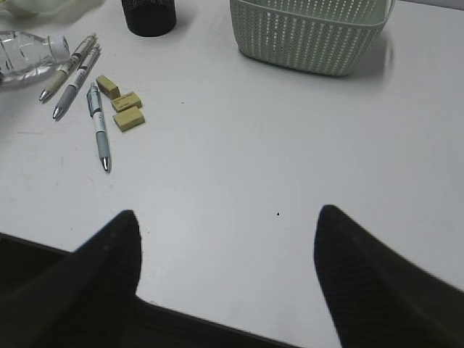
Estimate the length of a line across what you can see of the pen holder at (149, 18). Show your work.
Physical size ≈ 7.4 cm
Edges: (125, 18), (176, 18)
Size in the image = 176 - 125 = 51 px
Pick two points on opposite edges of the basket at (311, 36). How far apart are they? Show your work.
Physical size ≈ 18.0 cm
Edges: (235, 38), (376, 38)
Size in the image = 376 - 235 = 141 px
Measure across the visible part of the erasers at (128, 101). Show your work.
Physical size ≈ 3.3 cm
Edges: (112, 105), (139, 99)
Size in the image = √((139 - 112)² + (105 - 99)²) = 28 px
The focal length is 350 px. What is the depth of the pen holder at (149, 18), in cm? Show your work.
Depth = focal length × physical size / size in the image = 350 × 7.4 / 51 = 50.8 cm
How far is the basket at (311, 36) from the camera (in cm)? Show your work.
Depth = focal length × physical size / size in the image = 350 × 18.0 / 141 = 44.7 cm
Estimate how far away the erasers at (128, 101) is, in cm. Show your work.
Depth = focal length × physical size / size in the image = 350 × 3.3 / 28 = 41.2 cm
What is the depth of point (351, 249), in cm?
9.2
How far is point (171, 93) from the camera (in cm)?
46.6
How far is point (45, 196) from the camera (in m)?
0.374
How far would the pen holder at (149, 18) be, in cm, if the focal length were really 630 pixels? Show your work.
Depth = focal length × physical size / size in the image = 630 × 7.4 / 51 = 91.4 cm
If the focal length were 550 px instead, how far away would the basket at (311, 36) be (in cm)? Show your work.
Depth = focal length × physical size / size in the image = 550 × 18.0 / 141 = 70.2 cm
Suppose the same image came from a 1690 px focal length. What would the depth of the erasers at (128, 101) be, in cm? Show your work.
Depth = focal length × physical size / size in the image = 1690 × 3.3 / 28 = 199.2 cm
